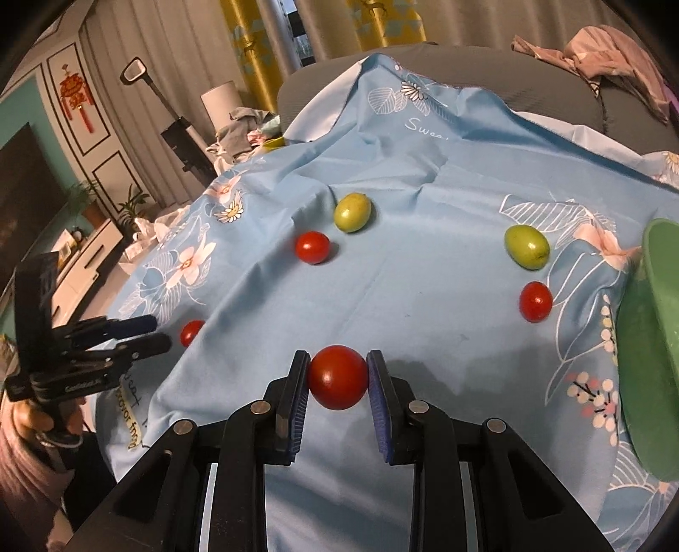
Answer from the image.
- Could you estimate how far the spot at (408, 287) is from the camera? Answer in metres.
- 0.203 m
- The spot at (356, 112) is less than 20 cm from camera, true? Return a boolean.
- false
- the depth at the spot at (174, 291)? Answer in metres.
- 0.281 m
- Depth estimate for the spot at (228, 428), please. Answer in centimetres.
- 6.6 cm
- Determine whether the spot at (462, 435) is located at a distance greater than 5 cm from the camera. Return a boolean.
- true
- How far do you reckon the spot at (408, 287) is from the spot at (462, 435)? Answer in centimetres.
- 14.7 cm
